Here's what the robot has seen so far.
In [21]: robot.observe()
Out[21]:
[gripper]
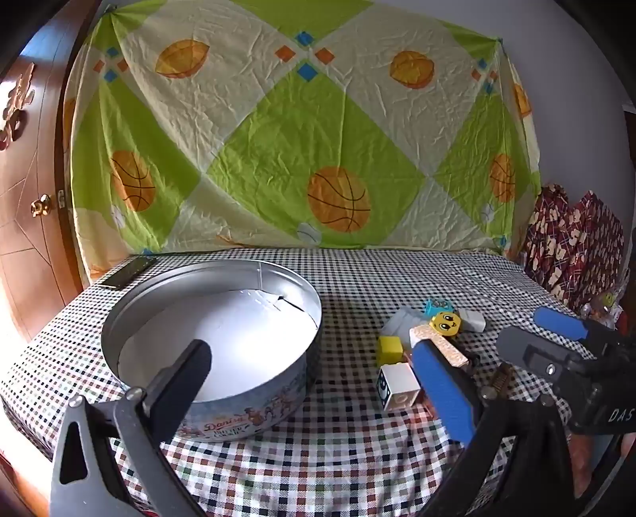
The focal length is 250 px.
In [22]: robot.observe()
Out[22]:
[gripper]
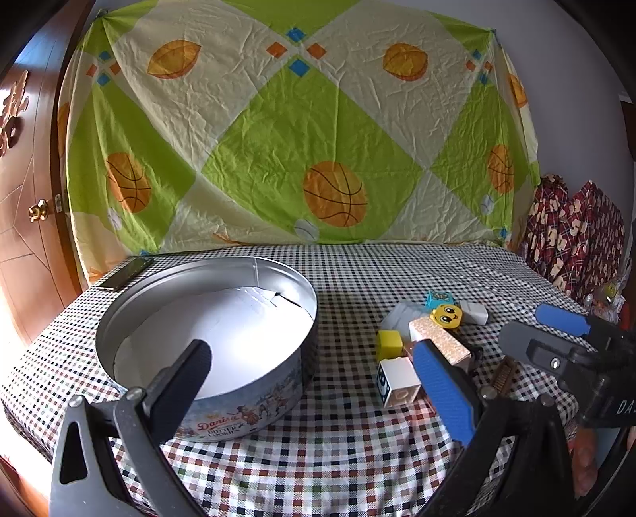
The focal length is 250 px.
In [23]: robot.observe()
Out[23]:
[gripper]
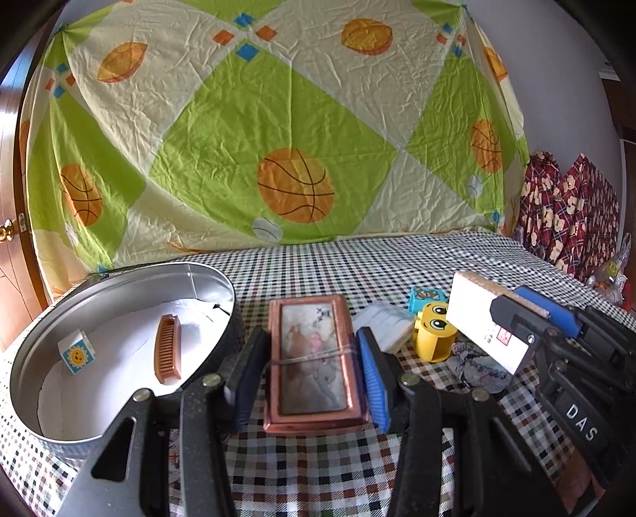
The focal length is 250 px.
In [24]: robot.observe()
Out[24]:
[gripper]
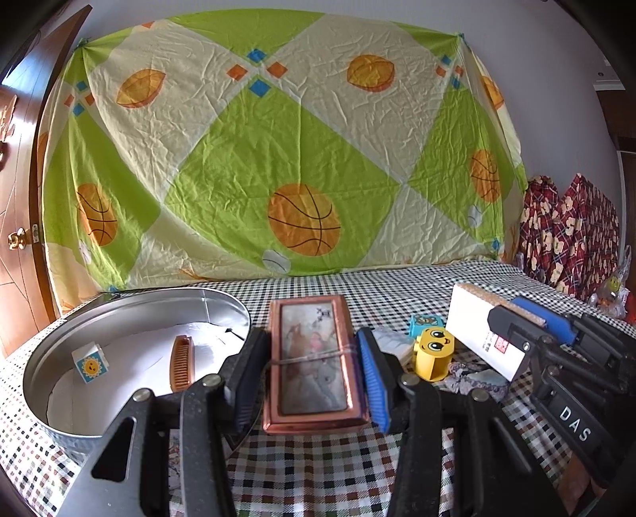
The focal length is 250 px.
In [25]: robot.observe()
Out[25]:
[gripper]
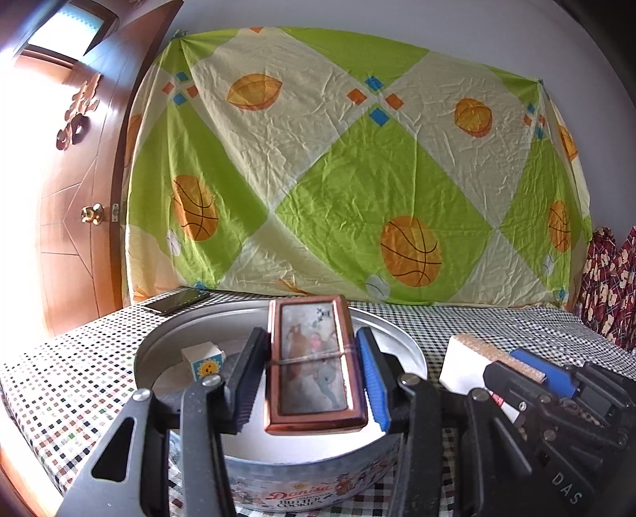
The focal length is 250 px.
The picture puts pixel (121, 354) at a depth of 240 mm.
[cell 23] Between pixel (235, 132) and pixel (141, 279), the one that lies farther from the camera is pixel (235, 132).
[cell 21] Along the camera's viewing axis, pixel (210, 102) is 406 mm out.
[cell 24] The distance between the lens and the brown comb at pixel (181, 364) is 211 mm.
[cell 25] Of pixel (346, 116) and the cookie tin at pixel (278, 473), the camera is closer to the cookie tin at pixel (278, 473).
